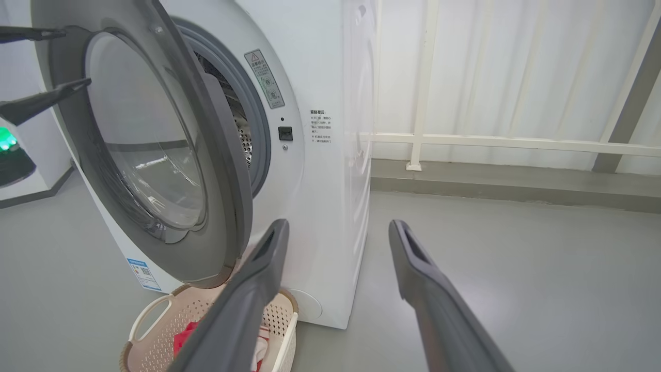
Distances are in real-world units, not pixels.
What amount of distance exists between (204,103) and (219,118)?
1.7cm

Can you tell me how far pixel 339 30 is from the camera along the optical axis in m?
0.30

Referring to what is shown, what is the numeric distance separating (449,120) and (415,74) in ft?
0.88

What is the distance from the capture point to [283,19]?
307 mm

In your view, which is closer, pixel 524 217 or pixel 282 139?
pixel 282 139

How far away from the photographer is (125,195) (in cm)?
48.3

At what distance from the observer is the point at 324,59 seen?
317 mm

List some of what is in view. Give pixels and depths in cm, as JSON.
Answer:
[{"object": "white railing", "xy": [490, 140], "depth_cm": 109.1}, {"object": "basket", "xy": [129, 350], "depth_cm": 42.1}, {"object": "blue sticker", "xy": [142, 270], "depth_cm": 64.7}, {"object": "washing machine", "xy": [330, 77], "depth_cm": 32.4}]

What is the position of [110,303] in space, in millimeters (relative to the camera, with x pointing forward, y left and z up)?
(675, 596, -325)

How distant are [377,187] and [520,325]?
0.72 metres

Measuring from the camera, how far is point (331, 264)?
465 millimetres

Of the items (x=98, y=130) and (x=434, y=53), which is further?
(x=434, y=53)

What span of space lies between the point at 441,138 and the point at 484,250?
1.719 ft

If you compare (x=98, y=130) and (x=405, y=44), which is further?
(x=405, y=44)

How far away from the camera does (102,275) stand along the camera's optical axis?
778mm

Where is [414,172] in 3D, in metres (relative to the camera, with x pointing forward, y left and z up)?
(1.199, -0.419, 0.062)

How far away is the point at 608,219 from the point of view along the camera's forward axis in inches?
36.84

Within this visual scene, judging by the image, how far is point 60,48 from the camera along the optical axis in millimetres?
369
